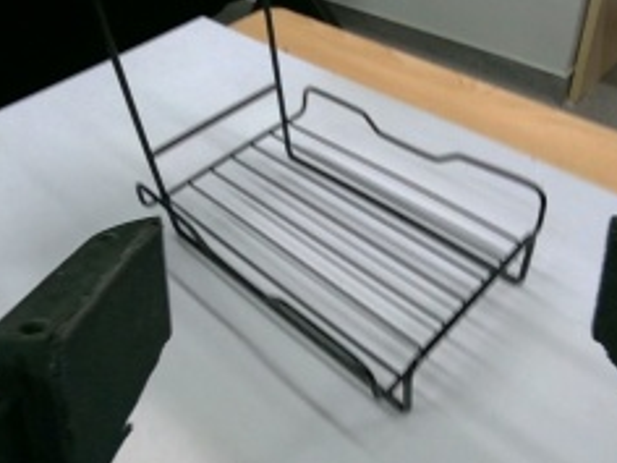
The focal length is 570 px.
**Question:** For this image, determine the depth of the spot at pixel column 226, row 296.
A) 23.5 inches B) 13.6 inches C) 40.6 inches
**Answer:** B

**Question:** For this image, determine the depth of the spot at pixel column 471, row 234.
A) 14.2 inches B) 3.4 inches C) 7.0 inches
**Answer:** A

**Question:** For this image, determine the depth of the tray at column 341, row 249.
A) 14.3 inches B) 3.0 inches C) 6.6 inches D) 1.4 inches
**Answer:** A

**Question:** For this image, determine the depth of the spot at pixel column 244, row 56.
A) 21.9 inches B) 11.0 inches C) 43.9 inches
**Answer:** A

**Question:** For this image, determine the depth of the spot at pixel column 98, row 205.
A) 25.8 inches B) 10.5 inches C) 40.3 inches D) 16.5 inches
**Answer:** D

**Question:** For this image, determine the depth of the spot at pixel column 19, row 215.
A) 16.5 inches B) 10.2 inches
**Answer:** A

